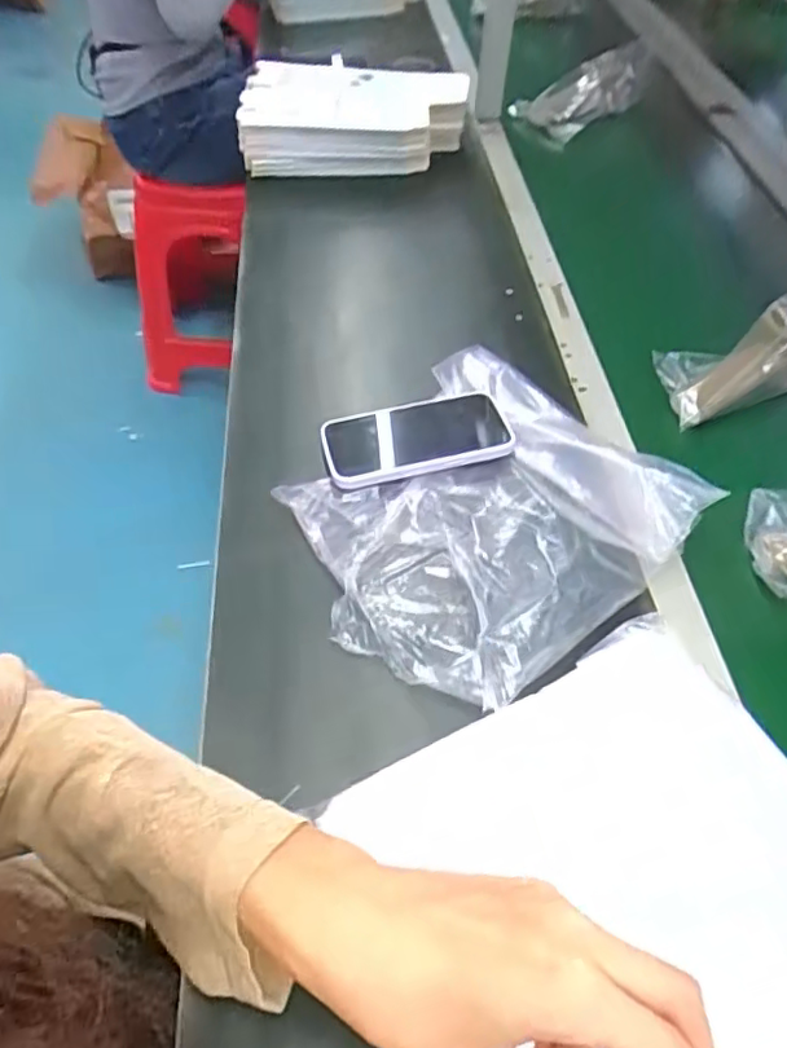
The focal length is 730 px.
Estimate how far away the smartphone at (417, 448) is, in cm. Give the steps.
Opposite edges: (324, 463), (508, 424)
True size parallel to the image plane ≈ 15.3 cm
Apparent size = √((508 - 324)² + (463 - 424)²) = 188 px
Depth = focal length · true size / apparent size = 730 · 15.3 / 188 = 59.4 cm
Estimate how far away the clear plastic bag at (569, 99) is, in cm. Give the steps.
Opposite edges: (512, 119), (644, 44)
True size parallel to the image plane ≈ 20.4 cm
Apparent size = √((644 - 512)² + (119 - 44)²) = 152 px
Depth = focal length · true size / apparent size = 730 · 20.4 / 152 = 98.0 cm
